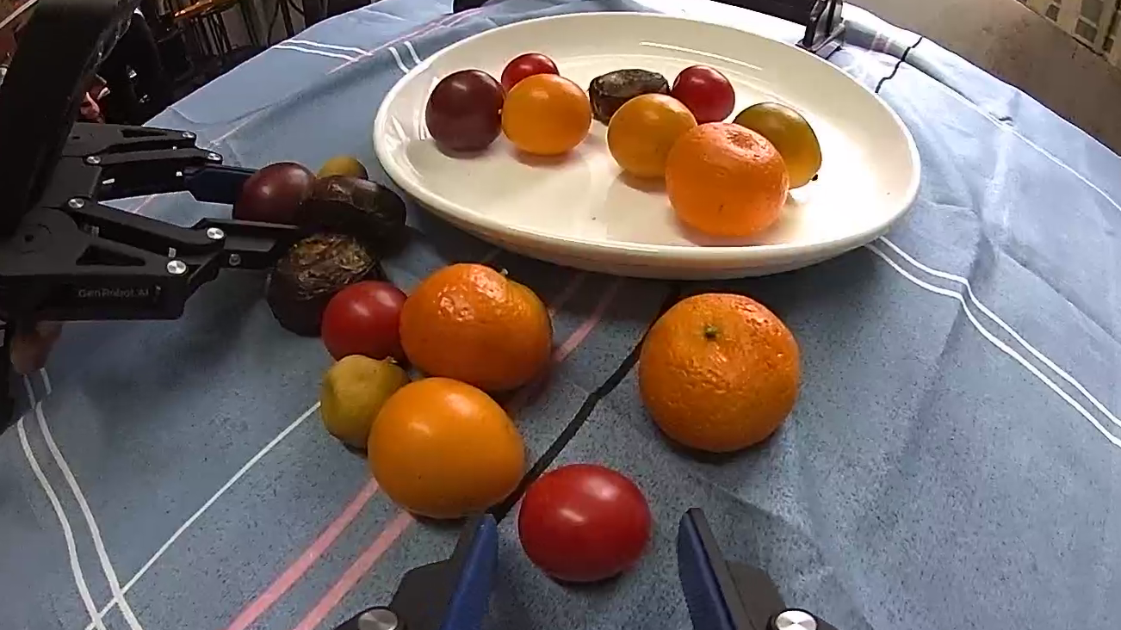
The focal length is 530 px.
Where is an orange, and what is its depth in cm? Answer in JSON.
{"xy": [716, 364], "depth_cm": 12.7}
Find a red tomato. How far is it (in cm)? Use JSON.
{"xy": [583, 519], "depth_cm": 11.3}
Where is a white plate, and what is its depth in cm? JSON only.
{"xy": [573, 213], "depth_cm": 20.0}
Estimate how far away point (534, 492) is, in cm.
12.0
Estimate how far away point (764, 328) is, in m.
0.13
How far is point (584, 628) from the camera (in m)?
0.12
